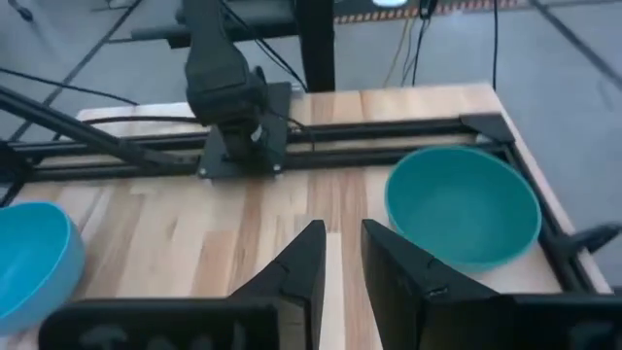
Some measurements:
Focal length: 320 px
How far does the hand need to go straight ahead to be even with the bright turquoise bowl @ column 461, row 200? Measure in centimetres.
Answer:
25.0 cm.
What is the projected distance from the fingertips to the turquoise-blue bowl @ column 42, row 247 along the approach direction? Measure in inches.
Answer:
9.0 in.
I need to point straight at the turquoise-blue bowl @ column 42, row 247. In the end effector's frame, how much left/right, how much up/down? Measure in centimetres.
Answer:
Left: 33.9 cm and down: 15.8 cm.
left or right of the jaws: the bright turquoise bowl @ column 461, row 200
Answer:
Right.
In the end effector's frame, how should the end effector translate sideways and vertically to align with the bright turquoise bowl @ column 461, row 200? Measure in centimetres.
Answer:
Right: 16.9 cm and down: 10.4 cm.
